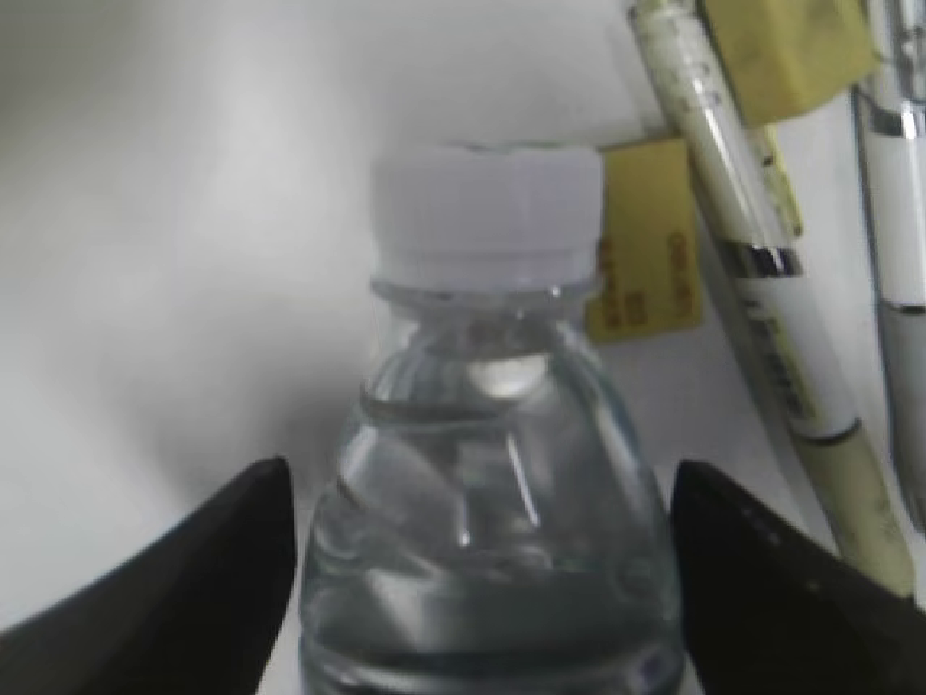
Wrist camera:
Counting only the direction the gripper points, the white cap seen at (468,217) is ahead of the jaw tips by 1.6 cm.
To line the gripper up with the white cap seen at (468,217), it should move 0.2 cm to the left and 5.0 cm up.
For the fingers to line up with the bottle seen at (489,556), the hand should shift 0.1 cm to the right.
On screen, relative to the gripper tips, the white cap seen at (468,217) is higher.
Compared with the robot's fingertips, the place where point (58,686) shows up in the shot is lower.
